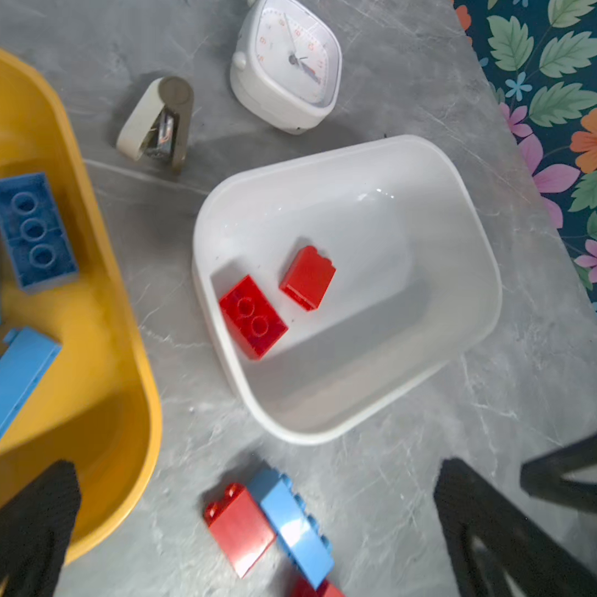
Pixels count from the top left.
Do you know how wide the white tub is?
1) 32 cm
2) 63 cm
3) 16 cm
4) 123 cm
3
The white tub is how far from the camera?
1) 57 cm
2) 31 cm
3) 17 cm
4) 10 cm
2
